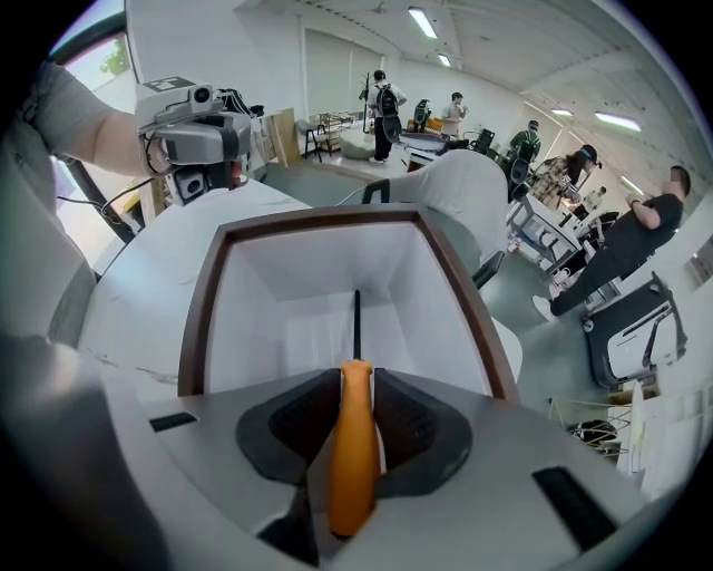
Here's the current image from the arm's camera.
camera-nearest of the spot at pixel (260,154) and the spot at pixel (355,163) - the spot at pixel (260,154)
the spot at pixel (484,162) depth (from camera) - 43 centimeters
depth reading for the spot at pixel (305,149) - 246 centimeters
farther target (the spot at pixel (296,182), the spot at pixel (315,156)) - the spot at pixel (315,156)
the spot at pixel (495,254) camera depth - 41 centimeters
